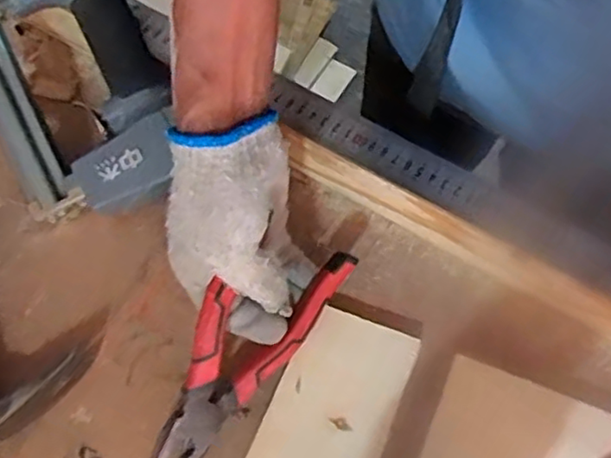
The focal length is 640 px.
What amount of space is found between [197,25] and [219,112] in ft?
0.161

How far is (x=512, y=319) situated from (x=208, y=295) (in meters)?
0.216

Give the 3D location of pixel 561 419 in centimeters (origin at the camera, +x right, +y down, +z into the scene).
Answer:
(17.3, 12.9, 40.4)

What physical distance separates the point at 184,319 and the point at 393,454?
182mm

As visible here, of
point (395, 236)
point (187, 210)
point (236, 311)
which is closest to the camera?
point (187, 210)

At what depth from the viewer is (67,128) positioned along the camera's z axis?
559 mm

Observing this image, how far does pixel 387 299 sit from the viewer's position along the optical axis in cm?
45.8

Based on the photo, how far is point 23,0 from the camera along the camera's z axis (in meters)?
0.502

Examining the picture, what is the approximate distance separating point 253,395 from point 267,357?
0.027m

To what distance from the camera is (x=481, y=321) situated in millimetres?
449

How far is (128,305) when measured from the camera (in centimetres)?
48.9

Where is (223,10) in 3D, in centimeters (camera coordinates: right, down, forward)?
(-4.4, -12.2, 37.8)

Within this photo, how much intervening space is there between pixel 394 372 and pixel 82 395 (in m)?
0.219

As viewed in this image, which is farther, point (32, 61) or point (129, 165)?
point (32, 61)

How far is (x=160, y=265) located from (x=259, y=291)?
128mm

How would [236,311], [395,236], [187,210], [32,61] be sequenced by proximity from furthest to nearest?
1. [32,61]
2. [395,236]
3. [236,311]
4. [187,210]

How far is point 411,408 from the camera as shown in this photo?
42.4 cm

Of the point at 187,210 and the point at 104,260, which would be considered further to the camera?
the point at 104,260

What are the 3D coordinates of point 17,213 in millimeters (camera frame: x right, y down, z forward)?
(-215, -10, 526)

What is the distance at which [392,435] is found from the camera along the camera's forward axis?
0.417m

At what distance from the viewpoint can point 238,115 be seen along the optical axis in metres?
0.385

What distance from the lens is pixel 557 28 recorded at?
369 millimetres

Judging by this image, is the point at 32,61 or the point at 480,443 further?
the point at 32,61
